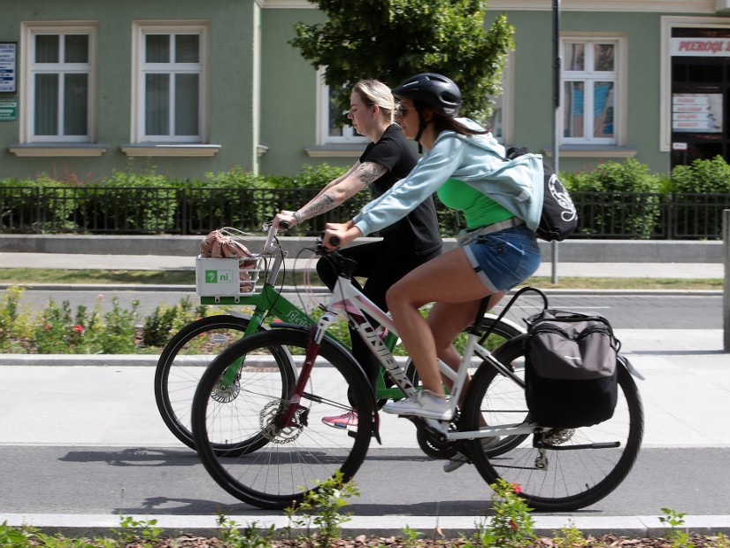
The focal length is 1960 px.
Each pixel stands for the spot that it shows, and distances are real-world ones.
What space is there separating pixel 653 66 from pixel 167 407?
108ft

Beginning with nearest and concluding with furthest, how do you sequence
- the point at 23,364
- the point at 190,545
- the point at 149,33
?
1. the point at 190,545
2. the point at 23,364
3. the point at 149,33

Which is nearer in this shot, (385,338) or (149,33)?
(385,338)

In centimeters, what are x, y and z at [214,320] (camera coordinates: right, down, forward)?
(-77, 24, 1003)

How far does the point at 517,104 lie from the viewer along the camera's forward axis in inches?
1634

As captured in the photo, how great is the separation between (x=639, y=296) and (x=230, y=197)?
999 cm

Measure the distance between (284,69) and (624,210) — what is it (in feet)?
31.5

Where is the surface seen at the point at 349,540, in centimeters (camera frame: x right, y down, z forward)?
(-6, 107, 782)

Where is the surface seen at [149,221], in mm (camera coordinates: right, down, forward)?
(-3806, -920, 34463)

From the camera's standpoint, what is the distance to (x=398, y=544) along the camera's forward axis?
7770 millimetres

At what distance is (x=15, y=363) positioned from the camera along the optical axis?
1477 cm

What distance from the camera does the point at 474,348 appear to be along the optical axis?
874 centimetres

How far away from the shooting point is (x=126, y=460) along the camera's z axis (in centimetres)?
1031

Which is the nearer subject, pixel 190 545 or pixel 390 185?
pixel 190 545

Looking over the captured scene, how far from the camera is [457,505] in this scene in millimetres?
8876

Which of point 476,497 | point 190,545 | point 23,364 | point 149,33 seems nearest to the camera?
point 190,545

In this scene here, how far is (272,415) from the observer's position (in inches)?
346

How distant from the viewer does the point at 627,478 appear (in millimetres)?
9877

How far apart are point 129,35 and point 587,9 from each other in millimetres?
9663

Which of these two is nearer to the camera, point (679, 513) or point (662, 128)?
point (679, 513)

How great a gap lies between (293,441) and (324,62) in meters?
20.6

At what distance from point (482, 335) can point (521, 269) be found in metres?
0.71

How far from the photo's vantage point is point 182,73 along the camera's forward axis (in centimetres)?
4028
